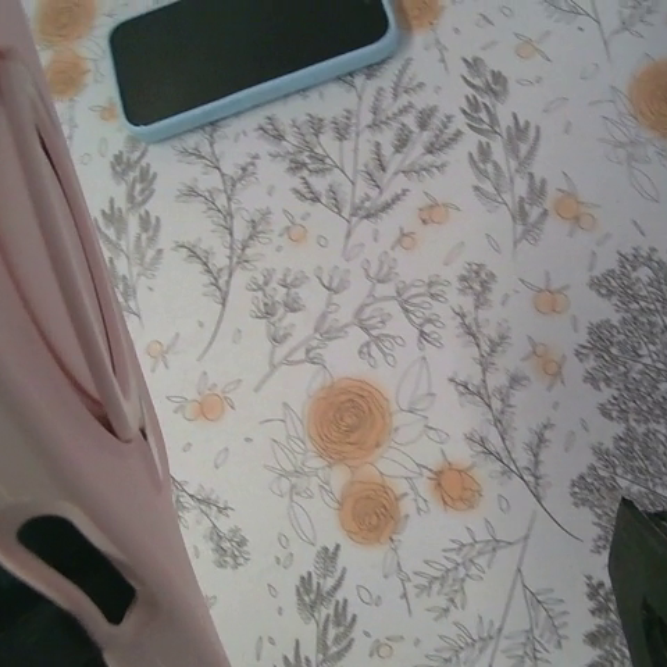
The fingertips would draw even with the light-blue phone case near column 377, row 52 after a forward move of 26cm.
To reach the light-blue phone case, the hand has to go left.
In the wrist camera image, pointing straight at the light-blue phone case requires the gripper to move up.
